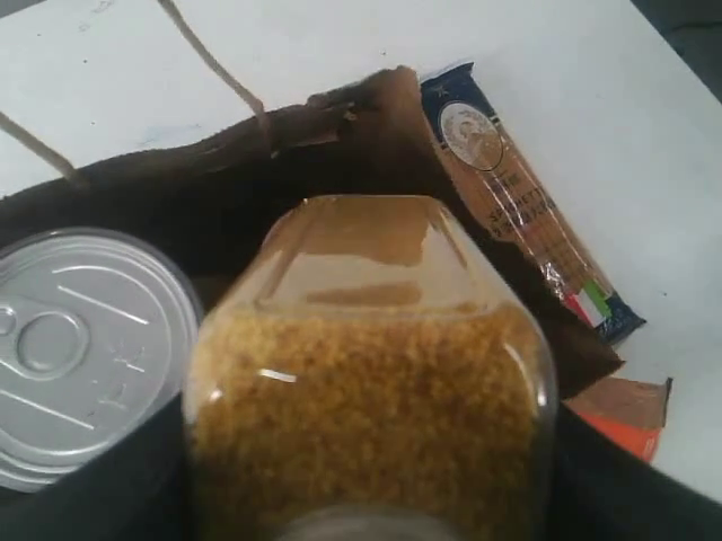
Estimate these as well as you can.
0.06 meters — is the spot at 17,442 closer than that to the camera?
no
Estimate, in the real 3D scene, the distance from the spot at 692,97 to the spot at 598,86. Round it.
approx. 0.11 meters
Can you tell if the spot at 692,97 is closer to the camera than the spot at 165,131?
no
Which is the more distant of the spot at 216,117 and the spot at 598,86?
the spot at 598,86
